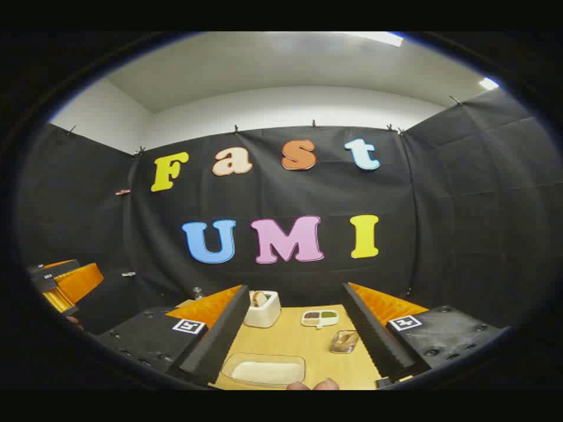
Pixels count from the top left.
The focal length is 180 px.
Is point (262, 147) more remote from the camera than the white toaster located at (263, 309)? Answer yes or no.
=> yes
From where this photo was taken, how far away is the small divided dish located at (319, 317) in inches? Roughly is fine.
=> 27 inches
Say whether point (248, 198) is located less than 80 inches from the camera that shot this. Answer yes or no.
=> yes
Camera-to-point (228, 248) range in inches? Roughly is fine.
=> 36 inches
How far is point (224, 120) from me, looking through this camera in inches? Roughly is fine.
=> 41 inches
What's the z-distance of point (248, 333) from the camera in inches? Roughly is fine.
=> 23 inches
